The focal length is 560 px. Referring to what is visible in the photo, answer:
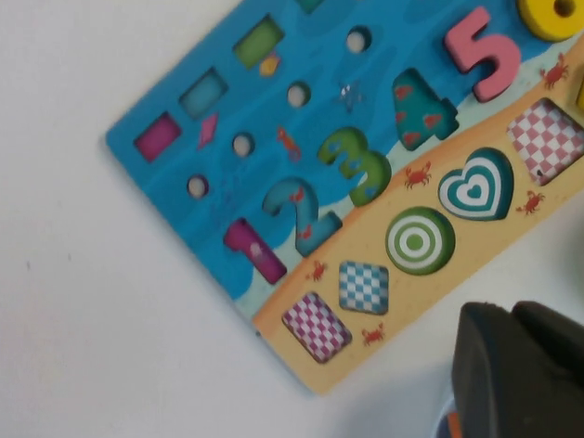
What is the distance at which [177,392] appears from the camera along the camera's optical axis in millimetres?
319

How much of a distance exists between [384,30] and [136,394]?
0.782 ft

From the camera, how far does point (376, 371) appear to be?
11.71 inches

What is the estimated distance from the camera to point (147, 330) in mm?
318

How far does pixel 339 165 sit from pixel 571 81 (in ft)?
0.377

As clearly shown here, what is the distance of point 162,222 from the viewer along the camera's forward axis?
0.311m

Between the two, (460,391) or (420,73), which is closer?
(460,391)

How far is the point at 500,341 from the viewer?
0.094 metres

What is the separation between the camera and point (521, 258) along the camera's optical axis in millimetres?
280

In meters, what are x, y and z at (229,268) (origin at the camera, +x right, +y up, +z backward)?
(-0.033, -0.027, -0.301)

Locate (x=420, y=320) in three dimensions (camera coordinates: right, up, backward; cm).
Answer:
(6.6, -5.2, -29.1)

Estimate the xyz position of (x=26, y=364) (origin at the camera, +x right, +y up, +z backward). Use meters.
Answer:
(-0.154, -0.084, -0.329)

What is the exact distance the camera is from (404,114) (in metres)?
0.281

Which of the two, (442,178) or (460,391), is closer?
(460,391)

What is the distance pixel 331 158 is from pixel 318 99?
0.030 meters

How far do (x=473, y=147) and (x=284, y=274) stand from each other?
114mm

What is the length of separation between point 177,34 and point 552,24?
182 mm

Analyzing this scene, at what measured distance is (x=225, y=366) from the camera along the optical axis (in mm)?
314

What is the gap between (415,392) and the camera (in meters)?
0.295

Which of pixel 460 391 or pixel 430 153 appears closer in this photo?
pixel 460 391

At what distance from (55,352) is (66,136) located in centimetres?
12.3
